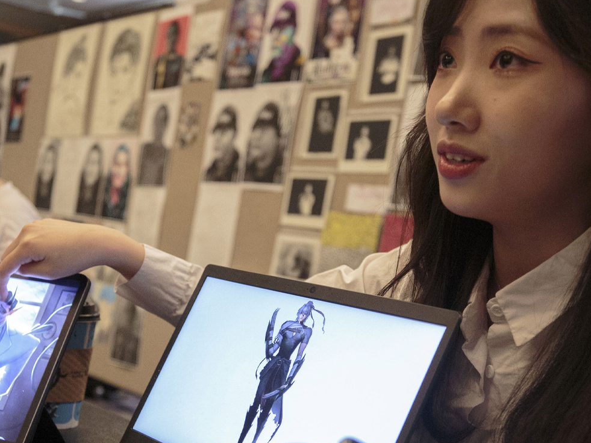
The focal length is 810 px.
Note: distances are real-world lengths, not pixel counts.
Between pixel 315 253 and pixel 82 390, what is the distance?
1561 millimetres

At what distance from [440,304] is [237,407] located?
0.92ft

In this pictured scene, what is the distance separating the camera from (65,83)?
3514mm

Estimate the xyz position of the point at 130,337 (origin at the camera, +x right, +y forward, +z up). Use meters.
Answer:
(-0.63, 3.01, -0.44)

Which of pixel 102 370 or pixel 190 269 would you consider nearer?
pixel 190 269

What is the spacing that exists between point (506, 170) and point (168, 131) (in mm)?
2379

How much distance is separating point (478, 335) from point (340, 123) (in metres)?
1.67

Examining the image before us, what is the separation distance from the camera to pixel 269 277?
78cm

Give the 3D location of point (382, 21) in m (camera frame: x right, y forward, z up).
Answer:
(0.25, 2.37, 0.58)

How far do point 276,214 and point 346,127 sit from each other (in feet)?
1.21

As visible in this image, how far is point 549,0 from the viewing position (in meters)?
0.70

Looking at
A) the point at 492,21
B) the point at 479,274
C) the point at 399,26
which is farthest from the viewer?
the point at 399,26

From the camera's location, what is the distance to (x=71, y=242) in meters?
0.87

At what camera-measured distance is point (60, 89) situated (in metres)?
3.54

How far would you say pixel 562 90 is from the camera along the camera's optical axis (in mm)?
708

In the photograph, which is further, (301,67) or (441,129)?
(301,67)

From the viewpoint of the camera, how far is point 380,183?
91.3 inches

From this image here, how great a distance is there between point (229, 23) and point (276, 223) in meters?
0.75

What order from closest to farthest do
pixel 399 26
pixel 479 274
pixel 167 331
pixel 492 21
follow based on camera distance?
1. pixel 492 21
2. pixel 479 274
3. pixel 399 26
4. pixel 167 331

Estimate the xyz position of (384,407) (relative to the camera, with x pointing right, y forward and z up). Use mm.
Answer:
(68, 650, -146)

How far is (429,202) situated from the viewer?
3.02ft

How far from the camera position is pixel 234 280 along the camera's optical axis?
0.82 metres

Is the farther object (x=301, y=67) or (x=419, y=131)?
(x=301, y=67)
